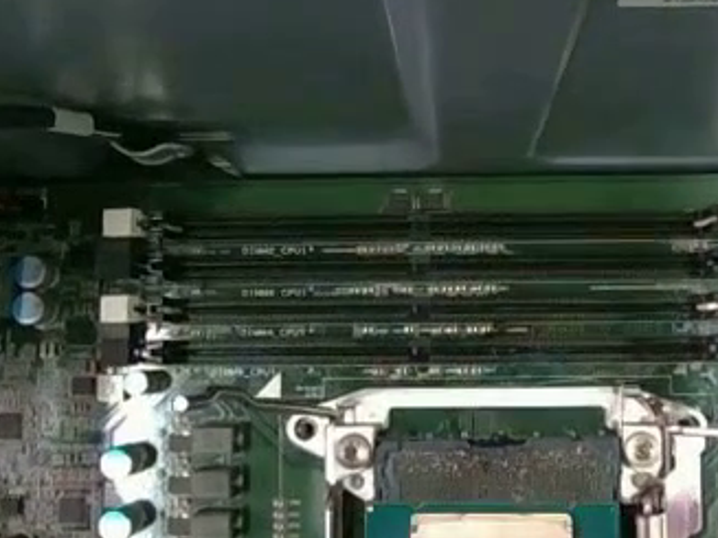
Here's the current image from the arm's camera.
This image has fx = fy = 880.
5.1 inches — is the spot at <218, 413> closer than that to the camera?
No.
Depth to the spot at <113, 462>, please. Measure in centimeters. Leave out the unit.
21.3
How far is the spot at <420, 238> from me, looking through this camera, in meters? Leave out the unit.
0.217
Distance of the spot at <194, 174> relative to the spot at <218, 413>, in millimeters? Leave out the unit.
60
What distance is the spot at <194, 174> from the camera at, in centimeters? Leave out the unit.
22.5
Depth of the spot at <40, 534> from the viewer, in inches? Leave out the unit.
8.8
